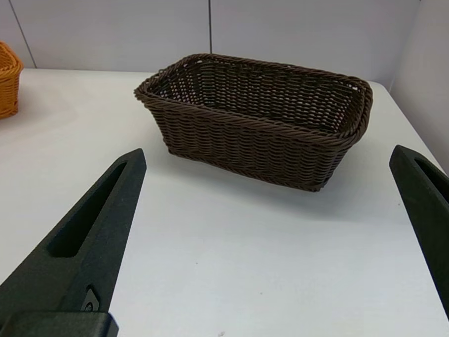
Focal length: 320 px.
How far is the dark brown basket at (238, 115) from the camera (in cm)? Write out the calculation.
Actual size ≈ 26.6 cm
Edges: (134, 93), (359, 139)
Size in pixels = sqrt((359 - 134)^2 + (139 - 93)^2) = 230 px
Distance = focal length * actual size / size in pixels = 320 * 26.6 / 230 = 37.0 cm
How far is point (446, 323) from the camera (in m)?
0.261
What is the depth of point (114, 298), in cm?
27.8
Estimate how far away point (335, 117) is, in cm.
47.4
